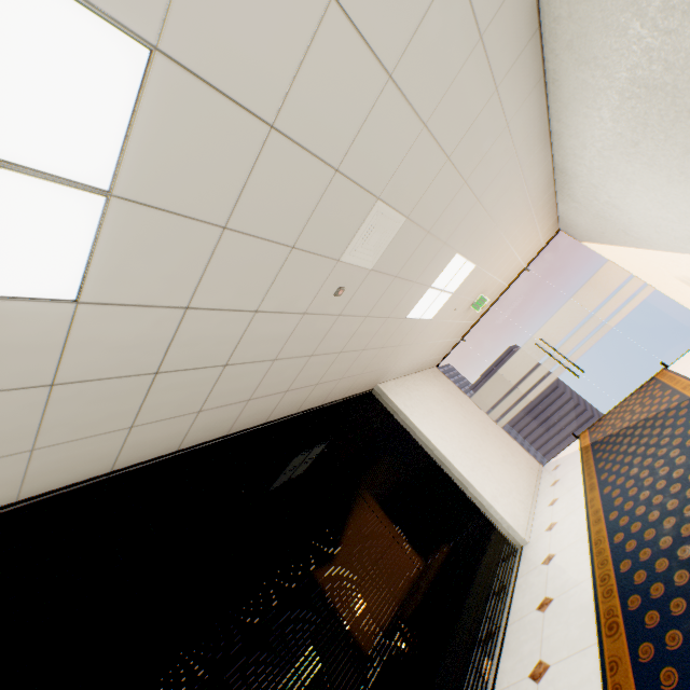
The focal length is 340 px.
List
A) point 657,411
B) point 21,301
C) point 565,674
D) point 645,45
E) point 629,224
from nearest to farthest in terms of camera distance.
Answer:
point 21,301 < point 645,45 < point 565,674 < point 629,224 < point 657,411

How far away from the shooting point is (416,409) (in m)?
5.91

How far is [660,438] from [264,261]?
497 centimetres

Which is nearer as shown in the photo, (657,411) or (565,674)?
(565,674)

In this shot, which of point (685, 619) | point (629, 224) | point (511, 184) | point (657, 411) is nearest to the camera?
point (685, 619)

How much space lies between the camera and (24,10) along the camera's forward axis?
0.87 metres

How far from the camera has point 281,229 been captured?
76.7 inches

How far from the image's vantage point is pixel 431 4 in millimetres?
1604

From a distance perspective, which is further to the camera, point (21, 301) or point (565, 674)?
point (565, 674)

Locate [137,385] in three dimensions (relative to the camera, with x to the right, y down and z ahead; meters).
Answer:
(-1.23, 0.24, 2.04)

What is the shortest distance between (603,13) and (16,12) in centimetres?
259

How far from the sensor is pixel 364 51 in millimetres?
1543

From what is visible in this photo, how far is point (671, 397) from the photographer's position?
4.84m

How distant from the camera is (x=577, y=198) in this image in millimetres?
4641

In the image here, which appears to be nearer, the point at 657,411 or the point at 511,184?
the point at 511,184

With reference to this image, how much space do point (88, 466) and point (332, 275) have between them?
2.10 meters

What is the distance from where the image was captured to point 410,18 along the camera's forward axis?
62.2 inches

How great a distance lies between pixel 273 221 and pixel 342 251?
0.72m

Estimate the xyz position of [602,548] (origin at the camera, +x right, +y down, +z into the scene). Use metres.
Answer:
(2.41, 1.90, 3.23)

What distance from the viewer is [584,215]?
5039 mm

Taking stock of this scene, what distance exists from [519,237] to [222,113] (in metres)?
5.17

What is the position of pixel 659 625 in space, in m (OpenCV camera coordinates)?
(1.93, 1.73, 2.12)

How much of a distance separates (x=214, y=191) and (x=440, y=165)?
5.82 ft
